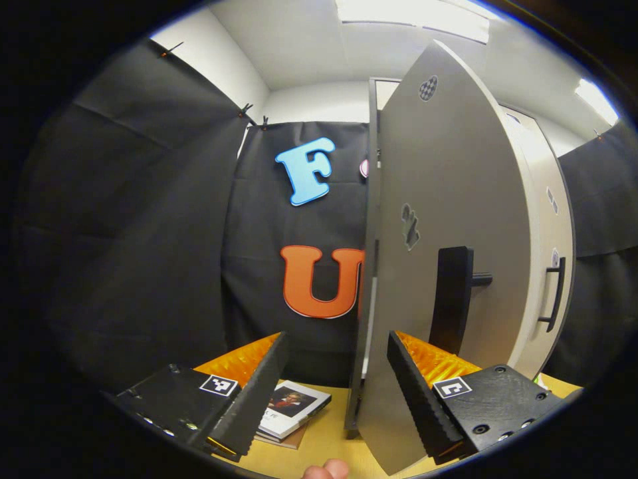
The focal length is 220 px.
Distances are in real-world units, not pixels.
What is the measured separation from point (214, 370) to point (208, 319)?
0.698 m

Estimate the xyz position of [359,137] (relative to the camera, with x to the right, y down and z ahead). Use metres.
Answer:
(0.171, -0.529, 0.852)

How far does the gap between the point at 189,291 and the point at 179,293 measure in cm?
3.8

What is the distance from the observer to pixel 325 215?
32.43 inches

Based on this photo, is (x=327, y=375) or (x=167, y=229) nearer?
(x=167, y=229)

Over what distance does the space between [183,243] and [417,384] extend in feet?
2.303

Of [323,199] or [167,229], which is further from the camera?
[323,199]

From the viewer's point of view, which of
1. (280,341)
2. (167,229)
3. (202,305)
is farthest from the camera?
(202,305)

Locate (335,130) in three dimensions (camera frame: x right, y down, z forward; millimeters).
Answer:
(63, -574, 868)

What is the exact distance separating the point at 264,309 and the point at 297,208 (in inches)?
18.06

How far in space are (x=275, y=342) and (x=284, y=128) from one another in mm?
1021

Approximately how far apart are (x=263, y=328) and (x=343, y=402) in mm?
431

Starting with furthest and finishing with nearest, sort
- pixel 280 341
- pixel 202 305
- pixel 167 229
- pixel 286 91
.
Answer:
pixel 286 91 > pixel 202 305 > pixel 167 229 > pixel 280 341

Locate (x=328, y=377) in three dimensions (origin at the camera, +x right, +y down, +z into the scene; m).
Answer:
(0.017, 0.643, 0.702)

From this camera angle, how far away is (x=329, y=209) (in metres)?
0.827

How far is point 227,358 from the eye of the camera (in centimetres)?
9.7

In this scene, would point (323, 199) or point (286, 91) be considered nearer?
point (323, 199)

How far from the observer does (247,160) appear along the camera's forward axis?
82.4 centimetres

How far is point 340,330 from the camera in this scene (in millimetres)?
721

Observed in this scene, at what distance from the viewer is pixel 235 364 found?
9.3cm

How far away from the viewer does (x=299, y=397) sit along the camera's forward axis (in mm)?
459

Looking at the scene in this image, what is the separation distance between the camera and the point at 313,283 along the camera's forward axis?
2.544 feet

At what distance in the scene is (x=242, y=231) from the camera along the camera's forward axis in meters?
0.777
